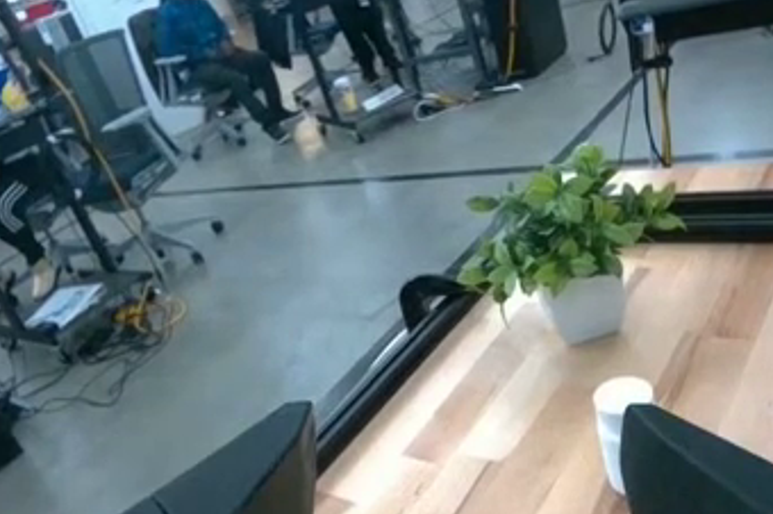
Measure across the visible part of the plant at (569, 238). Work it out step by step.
Physical size ≈ 8.7 cm
Opposite edges: (539, 174), (587, 275)
Size in the image = √((587 − 539)² + (275 − 174)²) = 112 px
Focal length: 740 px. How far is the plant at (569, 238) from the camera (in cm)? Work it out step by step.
Depth = focal length × physical size ÷ size in the image = 740 × 8.7 ÷ 112 = 57.5 cm
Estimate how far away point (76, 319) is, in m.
2.848
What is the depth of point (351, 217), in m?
3.402
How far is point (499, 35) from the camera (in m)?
4.031
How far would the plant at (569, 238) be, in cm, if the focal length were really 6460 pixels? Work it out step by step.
Depth = focal length × physical size ÷ size in the image = 6460 × 8.7 ÷ 112 = 501.8 cm
